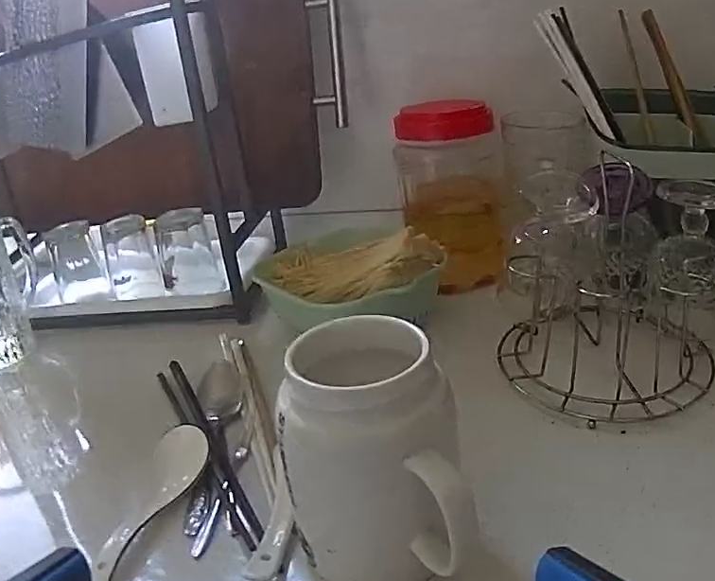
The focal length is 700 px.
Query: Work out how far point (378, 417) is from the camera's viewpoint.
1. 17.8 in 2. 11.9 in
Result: 2
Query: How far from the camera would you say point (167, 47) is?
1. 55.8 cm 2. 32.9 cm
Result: 1
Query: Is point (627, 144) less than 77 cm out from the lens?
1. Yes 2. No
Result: 1
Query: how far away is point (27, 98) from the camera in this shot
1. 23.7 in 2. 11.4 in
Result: 1
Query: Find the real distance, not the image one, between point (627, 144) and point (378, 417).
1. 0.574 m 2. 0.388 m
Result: 2
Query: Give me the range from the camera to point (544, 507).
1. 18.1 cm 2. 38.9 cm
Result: 2
